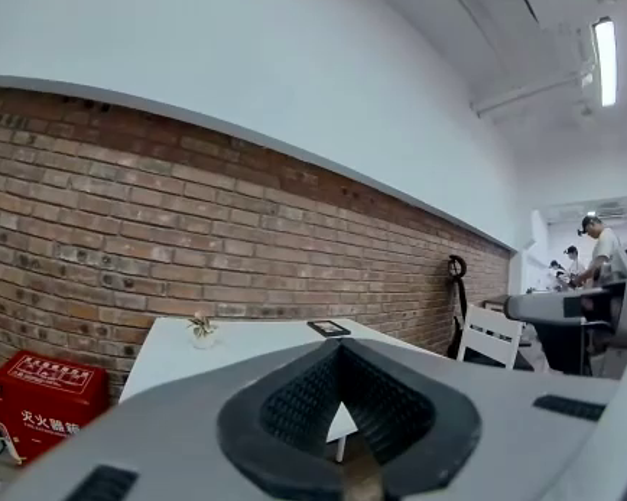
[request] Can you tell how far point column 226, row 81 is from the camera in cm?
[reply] ~60.6 centimetres
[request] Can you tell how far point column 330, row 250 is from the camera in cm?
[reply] ~99.5 centimetres
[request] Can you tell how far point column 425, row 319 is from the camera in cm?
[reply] ~137.4 centimetres
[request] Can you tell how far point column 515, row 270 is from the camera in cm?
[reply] ~248.7 centimetres
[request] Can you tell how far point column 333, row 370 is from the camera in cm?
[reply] ~10.2 centimetres
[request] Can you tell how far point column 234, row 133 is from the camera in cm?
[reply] ~69.9 centimetres
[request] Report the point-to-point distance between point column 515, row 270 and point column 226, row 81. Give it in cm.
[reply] ~390.2 centimetres
